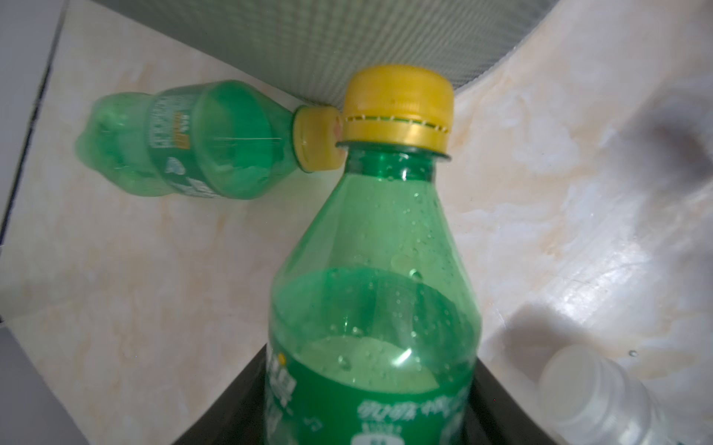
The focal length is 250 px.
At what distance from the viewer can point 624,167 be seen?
122 millimetres

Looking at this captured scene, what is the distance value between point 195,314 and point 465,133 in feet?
0.803

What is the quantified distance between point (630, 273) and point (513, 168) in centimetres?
7.4

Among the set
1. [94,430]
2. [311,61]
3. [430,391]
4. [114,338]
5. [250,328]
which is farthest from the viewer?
[94,430]

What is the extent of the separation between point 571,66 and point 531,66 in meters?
0.018

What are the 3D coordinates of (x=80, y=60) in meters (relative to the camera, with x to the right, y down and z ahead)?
(-0.253, -0.127, 0.224)

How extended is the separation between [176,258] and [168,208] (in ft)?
0.130

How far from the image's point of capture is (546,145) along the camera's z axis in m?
0.131

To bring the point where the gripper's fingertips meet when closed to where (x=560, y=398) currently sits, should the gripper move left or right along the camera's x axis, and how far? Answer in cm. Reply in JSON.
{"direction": "right", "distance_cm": 9.3}

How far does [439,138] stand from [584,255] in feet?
0.402

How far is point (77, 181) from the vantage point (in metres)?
0.240

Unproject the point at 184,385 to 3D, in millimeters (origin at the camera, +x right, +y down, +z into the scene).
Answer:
(-157, 146, 223)

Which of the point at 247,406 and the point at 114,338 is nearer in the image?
the point at 247,406

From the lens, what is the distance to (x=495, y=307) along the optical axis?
0.144 metres

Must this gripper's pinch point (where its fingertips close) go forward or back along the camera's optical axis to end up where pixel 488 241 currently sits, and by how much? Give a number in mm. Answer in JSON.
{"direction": "forward", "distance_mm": 48}

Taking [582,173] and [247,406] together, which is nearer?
[247,406]

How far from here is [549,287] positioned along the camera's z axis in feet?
0.446

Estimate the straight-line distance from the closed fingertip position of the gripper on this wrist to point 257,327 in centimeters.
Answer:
13.2

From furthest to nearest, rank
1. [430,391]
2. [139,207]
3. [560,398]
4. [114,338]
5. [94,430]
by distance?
1. [94,430]
2. [114,338]
3. [139,207]
4. [560,398]
5. [430,391]

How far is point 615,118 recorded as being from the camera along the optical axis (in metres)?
0.122

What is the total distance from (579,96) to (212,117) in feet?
0.593

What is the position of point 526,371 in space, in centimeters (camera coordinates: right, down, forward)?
(9.5, 8.6, 14.3)

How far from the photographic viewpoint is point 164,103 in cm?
12.5

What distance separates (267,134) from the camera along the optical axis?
0.407 feet

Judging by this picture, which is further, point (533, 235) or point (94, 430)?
point (94, 430)

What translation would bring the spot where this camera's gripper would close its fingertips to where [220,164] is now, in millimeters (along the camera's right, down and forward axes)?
(-67, -72, 26)

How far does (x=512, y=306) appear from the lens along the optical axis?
142mm
